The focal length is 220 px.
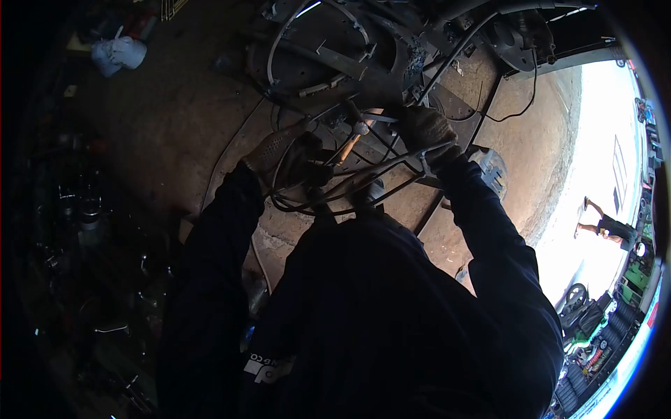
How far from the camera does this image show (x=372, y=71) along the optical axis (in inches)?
13.83

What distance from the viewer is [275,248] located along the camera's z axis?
4.534 feet

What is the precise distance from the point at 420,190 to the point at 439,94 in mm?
700

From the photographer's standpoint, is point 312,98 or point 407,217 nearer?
point 312,98

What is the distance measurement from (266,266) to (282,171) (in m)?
1.22

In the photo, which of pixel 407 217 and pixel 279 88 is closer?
pixel 279 88

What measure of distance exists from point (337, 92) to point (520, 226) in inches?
82.51

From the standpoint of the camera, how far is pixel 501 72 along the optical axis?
1000 millimetres

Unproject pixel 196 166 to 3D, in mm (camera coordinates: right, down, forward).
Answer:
(-1011, -348, 1247)

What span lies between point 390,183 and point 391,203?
0.402 feet

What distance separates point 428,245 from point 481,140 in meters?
0.82

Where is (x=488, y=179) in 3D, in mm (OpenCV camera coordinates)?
(678, -170, 808)

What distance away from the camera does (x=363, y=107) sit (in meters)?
0.37

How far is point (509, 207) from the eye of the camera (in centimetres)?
134.3

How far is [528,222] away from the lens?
5.068 feet

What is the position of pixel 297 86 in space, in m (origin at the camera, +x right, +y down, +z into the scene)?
(-0.082, -0.251, 0.356)

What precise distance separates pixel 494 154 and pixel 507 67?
3.626ft

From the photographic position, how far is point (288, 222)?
1.33m

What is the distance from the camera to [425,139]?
12.68 inches

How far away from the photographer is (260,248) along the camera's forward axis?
136.8cm
